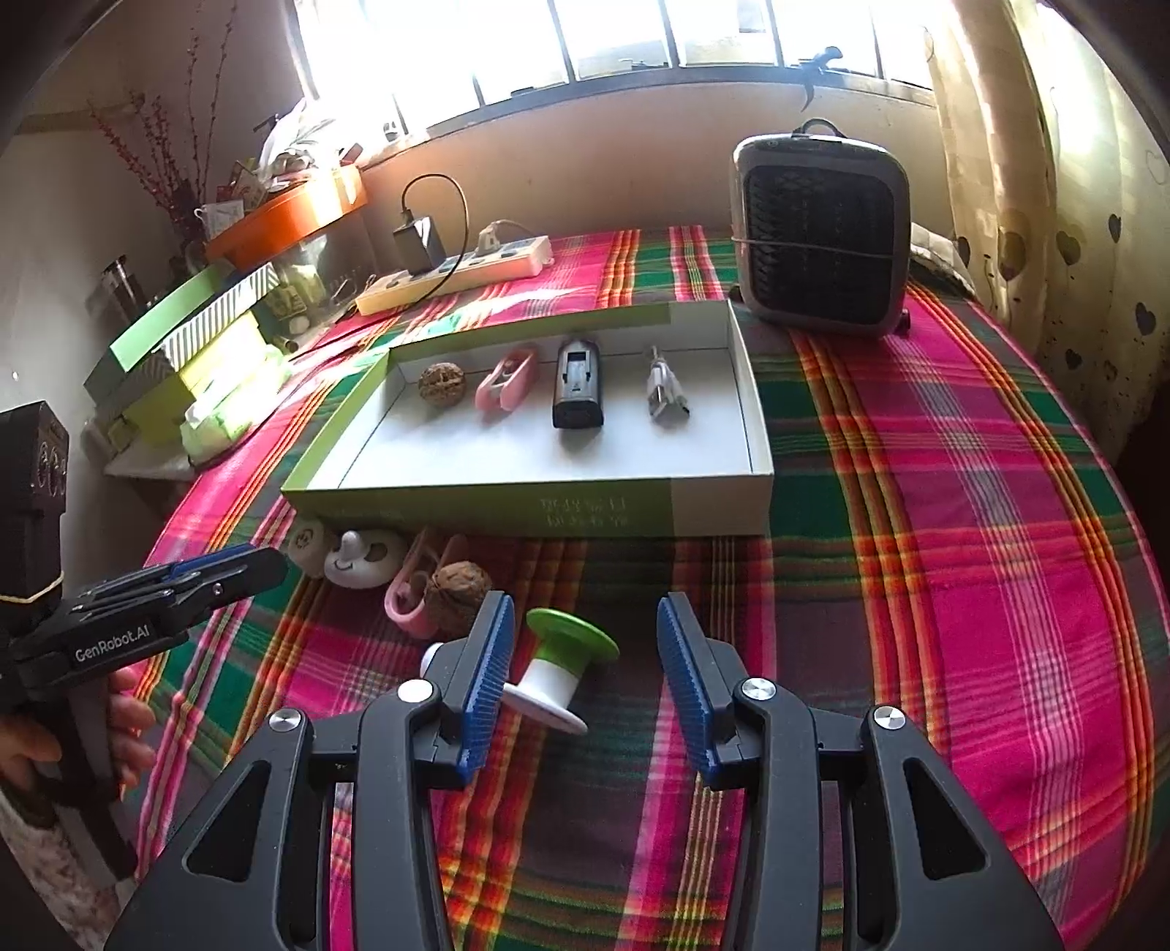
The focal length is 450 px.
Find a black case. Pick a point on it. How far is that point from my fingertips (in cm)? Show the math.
Where the fingertips would meet: pixel (585, 614), depth ≈ 12.9 cm
Black case: pixel (578, 382), depth ≈ 23.6 cm
Ahead = object depth − fingertip depth = 23.6 − 12.9 = 10.7 cm
Right of the fingertips ≈ -0.3 cm
Down from the fingertips ≈ -9.4 cm
Total distance = √(ahead² + right² + down²) = √(10.7² + (-0.3)² + (-9.4)²) = 14.2 cm
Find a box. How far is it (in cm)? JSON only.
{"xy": [600, 513], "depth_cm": 17.5}
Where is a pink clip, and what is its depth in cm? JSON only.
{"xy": [507, 377], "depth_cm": 26.9}
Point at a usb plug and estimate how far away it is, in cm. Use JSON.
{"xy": [664, 390], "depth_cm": 22.8}
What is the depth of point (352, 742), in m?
0.065
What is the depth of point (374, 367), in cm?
28.5
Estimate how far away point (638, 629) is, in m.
0.159
